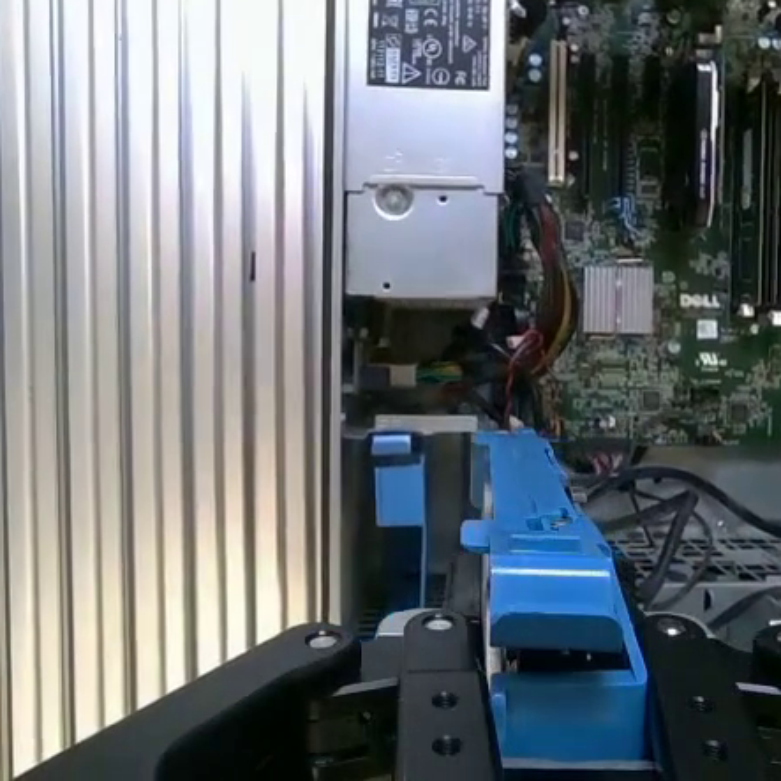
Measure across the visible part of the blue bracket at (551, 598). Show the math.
Actual size ≈ 2.0 cm
Endpoints: (487, 610), (619, 586)
Apparent size = √((619 - 487)² + (610 - 586)²) = 134 px
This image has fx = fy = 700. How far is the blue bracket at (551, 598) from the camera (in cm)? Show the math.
Distance from the camera = focal length · actual size / apparent size = 700 · 2.0 / 134 = 10.4 cm
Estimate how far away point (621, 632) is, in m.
0.10
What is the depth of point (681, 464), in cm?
46.6
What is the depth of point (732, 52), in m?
0.45
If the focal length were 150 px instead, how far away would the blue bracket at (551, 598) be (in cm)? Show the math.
Distance from the camera = focal length · actual size / apparent size = 150 · 2.0 / 134 = 2.2 cm
